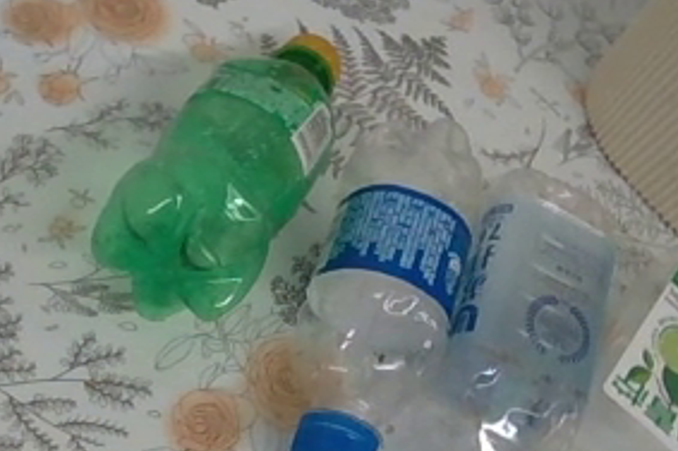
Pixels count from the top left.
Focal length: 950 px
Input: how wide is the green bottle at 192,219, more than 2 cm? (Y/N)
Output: Y.
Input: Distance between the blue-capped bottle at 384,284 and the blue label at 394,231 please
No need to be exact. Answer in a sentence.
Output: The vector from the blue-capped bottle at 384,284 to the blue label at 394,231 has a length of 2 cm.
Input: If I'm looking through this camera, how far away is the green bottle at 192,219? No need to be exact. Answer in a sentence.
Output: Along the camera's viewing axis, the green bottle at 192,219 is 32 cm out.
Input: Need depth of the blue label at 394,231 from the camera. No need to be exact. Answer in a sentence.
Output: The blue label at 394,231 appears at a camera distance of 36 cm.
